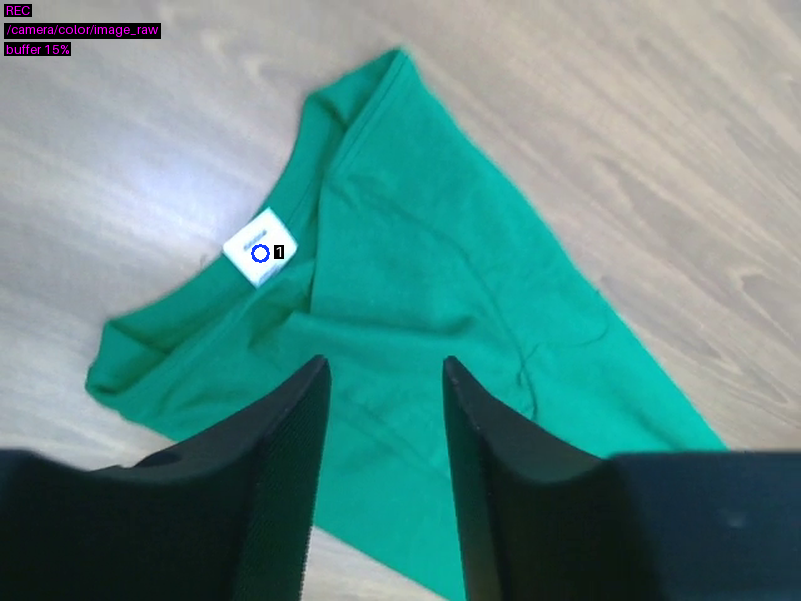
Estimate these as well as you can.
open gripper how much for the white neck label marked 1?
1.3 inches
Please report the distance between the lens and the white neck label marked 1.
10.3 inches
